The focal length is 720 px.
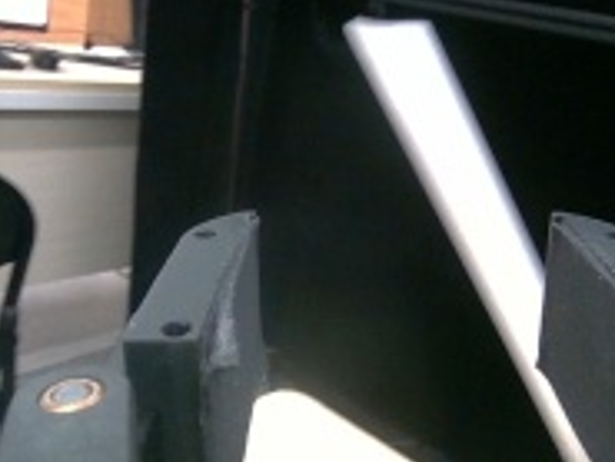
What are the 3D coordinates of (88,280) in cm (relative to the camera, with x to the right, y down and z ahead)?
(-56.8, 12.9, 189.5)

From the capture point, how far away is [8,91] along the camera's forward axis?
153.3 cm

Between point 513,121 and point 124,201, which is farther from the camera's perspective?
point 124,201

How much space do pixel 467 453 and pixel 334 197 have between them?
623 millimetres

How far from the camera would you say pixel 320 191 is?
165.8cm

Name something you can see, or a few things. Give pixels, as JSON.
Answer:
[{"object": "strip", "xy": [443, 161]}]

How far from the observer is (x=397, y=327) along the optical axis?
5.179 feet

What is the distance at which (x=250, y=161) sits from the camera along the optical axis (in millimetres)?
1652

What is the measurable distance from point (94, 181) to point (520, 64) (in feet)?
3.415

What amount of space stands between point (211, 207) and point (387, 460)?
112.3 cm

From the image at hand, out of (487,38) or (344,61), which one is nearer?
(487,38)

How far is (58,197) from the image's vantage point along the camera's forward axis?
172.0cm

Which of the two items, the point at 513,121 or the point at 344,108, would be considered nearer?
the point at 513,121

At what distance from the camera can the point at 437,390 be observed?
153.4 cm

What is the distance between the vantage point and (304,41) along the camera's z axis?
1617mm

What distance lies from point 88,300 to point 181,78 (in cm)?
67.2

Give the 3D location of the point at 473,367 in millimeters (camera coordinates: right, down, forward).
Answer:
(339, 277, 1459)

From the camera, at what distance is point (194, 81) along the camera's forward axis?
4.982ft
